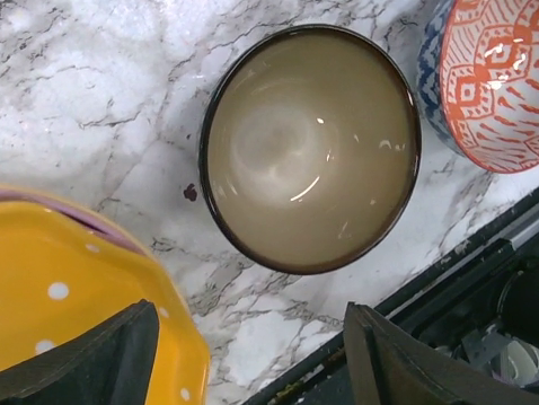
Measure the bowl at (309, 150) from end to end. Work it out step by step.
Actual size ~ 11.1 cm
Endpoints: (310, 25), (310, 273)
Size in the image = 273 - 25 = 248 px
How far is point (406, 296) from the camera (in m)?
0.329
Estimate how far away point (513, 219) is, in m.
0.348
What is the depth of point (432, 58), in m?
0.222
